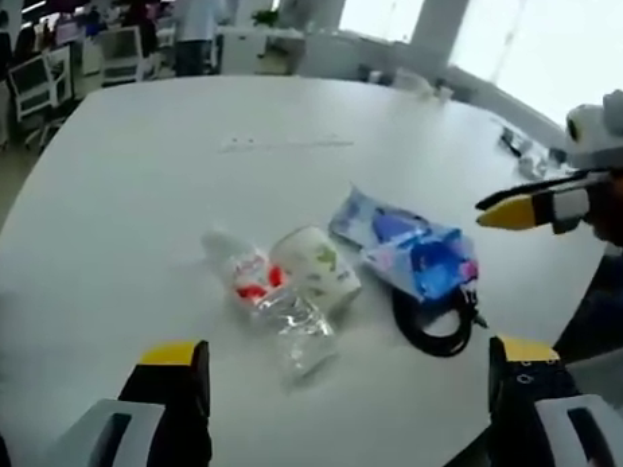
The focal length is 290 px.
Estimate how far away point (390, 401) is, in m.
0.23
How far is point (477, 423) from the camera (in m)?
0.22
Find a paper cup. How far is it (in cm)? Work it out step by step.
Pixel: (304, 253)
Opposite edges: (288, 236), (349, 301)
Size in the image = √((349 − 288)² + (301 − 236)²) = 89 px
Actual size ≈ 8.5 cm
Distance from the camera = focal length × actual size / size in the image = 290 × 8.5 / 89 = 27.7 cm
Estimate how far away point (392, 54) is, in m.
2.20
